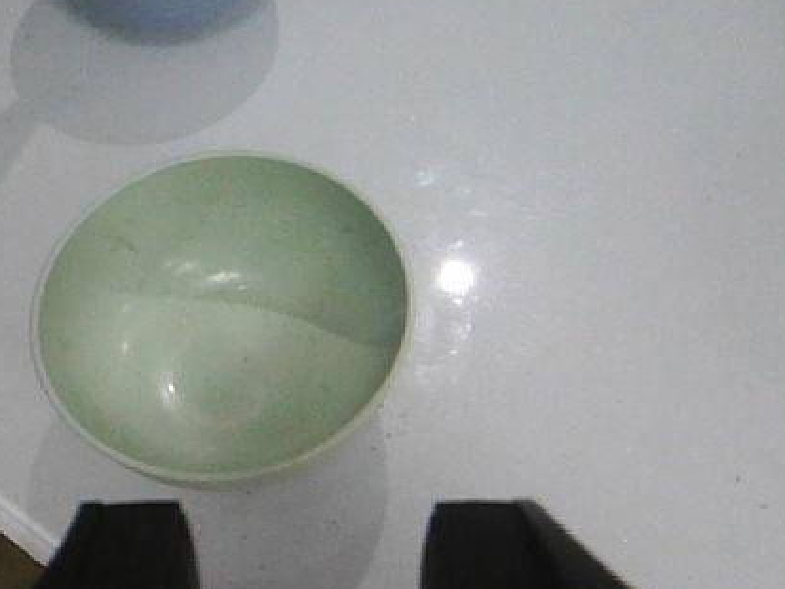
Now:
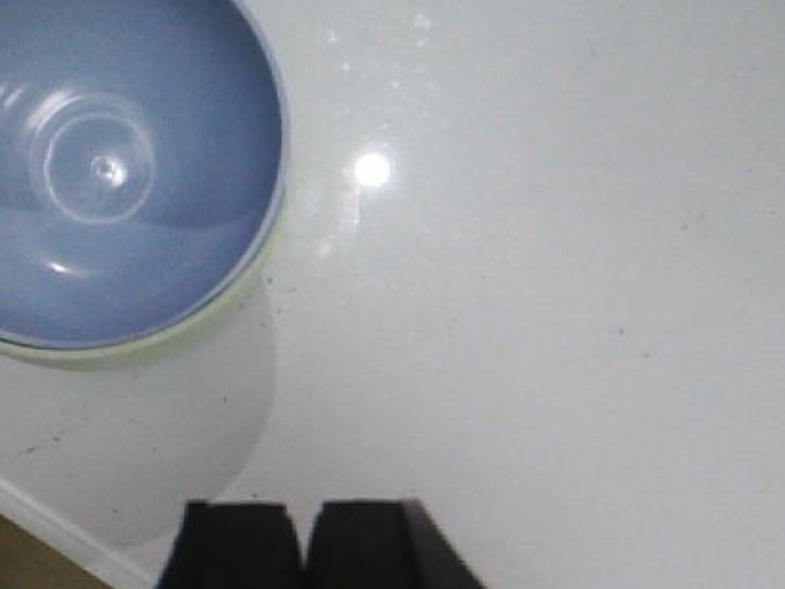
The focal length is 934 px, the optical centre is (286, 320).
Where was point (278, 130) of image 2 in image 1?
[401, 268]
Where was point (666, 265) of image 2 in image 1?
[780, 409]
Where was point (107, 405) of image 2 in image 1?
[220, 520]
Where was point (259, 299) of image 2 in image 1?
[370, 422]
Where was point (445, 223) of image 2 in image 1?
[554, 356]
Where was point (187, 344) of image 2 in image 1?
[299, 464]
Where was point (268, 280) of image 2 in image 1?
[379, 404]
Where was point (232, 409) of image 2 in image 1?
[341, 531]
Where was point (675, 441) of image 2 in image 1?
out of view
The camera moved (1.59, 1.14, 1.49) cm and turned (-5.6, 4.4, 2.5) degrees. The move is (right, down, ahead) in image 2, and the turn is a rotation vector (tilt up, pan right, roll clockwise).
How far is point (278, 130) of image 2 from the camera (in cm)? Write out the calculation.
Match in image 1: (401, 268)
Lens distortion: small
With the camera's turn undone = (401, 268) rotated by (5.6, -4.4, -2.5) degrees = (325, 173)
Disparity in x = 325 − 278 = 47 px
Pixels from centre = 325 − 286 = 39 px
Depth = (focal length × move right − pixels from centre × move ahead) / disparity = (934 × 1.59 − 39 × 1.49) / 47 = (1485.06 − 58.11) / 47 = 1426.95 / 47 = 30.4 cm
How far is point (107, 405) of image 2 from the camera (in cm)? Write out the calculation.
Match in image 1: (220, 520)
Lens distortion: small
With the camera's turn undone = (220, 520) rotated by (5.6, -4.4, -2.5) degrees = (156, 432)
Disparity in x = 156 − 107 = 49 px
Pixels from centre = 156 − 286 = -130 px
Depth = (focal length × move right − pixels from centre × move ahead) / disparity = (934 × 1.59 − (-130) × 1.49) / 49 = (1485.06 − (-193.7)) / 49 = 1678.76 / 49 = 34.3 cm
